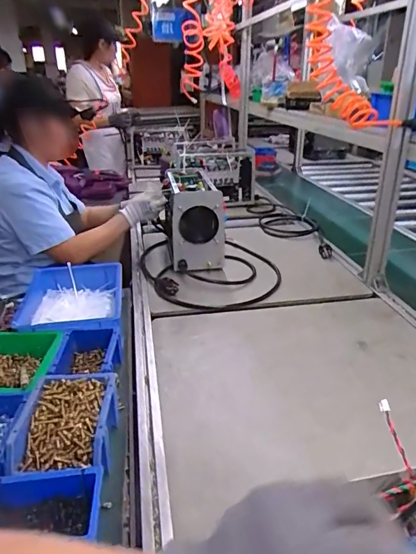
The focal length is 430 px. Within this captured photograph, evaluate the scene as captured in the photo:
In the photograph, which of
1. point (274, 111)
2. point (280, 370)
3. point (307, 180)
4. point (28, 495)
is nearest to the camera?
point (28, 495)

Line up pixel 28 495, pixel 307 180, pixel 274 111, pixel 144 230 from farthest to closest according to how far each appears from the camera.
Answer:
pixel 307 180 > pixel 274 111 > pixel 144 230 > pixel 28 495

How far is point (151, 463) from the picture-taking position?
0.652 metres

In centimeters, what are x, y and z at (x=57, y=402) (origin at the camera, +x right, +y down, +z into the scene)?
(-22.4, 18.6, 63.6)

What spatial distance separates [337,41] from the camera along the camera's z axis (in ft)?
4.284

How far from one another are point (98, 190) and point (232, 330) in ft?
4.666

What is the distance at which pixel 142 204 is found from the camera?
131.0 cm

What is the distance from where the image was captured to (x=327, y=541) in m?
0.206

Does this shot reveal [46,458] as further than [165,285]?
No

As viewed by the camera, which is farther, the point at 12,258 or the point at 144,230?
the point at 144,230

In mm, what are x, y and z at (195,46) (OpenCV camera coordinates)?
(-67, -1189, 2204)

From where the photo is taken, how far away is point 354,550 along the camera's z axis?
203 mm

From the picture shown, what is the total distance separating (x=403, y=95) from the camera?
988 mm

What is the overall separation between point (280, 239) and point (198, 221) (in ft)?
1.433

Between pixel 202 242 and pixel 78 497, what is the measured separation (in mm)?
824

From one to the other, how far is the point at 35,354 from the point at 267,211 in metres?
1.206

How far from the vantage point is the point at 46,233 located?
121.9cm

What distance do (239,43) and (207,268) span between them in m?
1.634

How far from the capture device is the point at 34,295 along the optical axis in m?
1.045

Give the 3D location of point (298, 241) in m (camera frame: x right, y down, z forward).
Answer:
(0.316, -0.123, 1.496)

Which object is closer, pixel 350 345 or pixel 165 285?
pixel 350 345

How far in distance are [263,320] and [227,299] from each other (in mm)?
126

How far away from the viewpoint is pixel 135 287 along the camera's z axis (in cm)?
118.1
